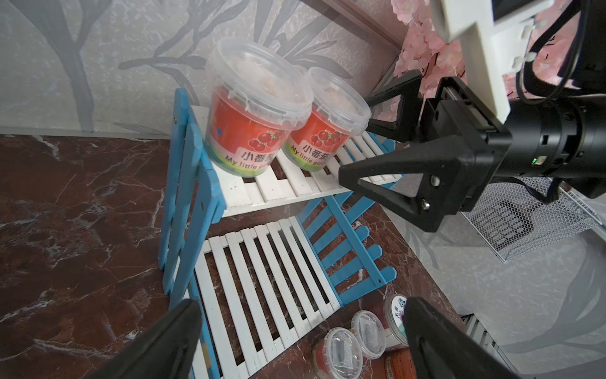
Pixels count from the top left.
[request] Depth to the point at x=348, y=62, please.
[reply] About 65.9 cm.
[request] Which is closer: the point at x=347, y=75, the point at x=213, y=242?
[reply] The point at x=213, y=242.
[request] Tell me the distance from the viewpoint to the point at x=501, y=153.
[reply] About 12.7 cm.
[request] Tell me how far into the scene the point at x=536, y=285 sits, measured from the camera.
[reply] About 55.9 cm.
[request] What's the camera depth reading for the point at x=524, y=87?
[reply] About 15.4 cm.
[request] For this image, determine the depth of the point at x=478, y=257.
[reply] About 64.5 cm.
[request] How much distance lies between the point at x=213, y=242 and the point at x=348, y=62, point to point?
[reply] About 61.6 cm.
